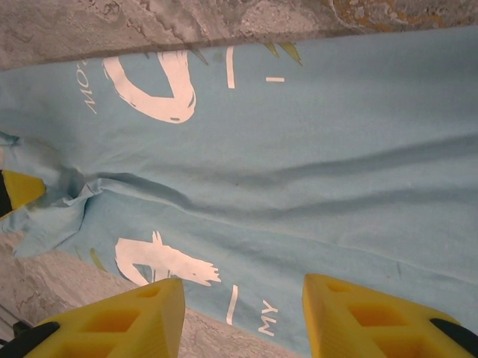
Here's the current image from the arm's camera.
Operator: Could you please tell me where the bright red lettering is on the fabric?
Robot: The lettering is actually white rather than red, and it's printed near the upper and lower edges of the fabric, towards the left and middle of the photo.
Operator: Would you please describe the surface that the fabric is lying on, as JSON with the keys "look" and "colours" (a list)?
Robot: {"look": "mottled, stone-like", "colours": ["grey", "brown"]}
Operator: Camera view: the point at x=299, y=164 left or right of the gripper?
Robot: right
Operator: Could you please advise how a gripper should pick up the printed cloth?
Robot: Pinch it gently at an edge or a raised fold and lift slowly so that it doesn't snag or bunch up.
